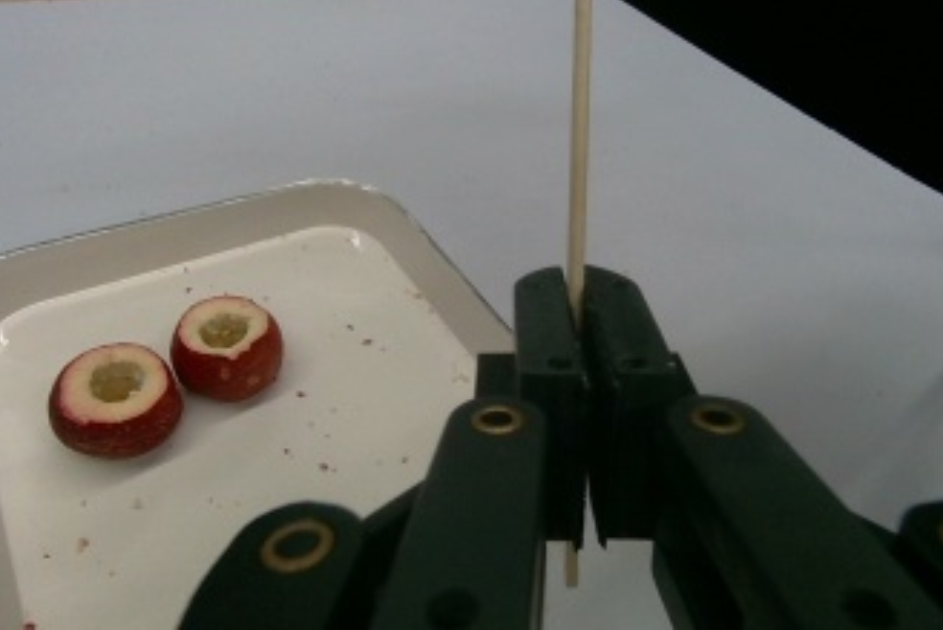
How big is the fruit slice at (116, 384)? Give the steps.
Actual span ≈ 3.1 cm
Opposite edges: (116, 343), (116, 458)
Span in the image = 458 − 343 = 115 px
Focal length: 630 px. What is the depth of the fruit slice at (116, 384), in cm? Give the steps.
Depth = focal length × actual span ÷ span in the image = 630 × 3.1 ÷ 115 = 17.0 cm
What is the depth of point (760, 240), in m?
0.308
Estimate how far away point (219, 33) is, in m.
0.352
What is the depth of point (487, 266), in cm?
25.7
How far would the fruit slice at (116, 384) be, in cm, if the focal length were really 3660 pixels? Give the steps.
Depth = focal length × actual span ÷ span in the image = 3660 × 3.1 ÷ 115 = 98.7 cm
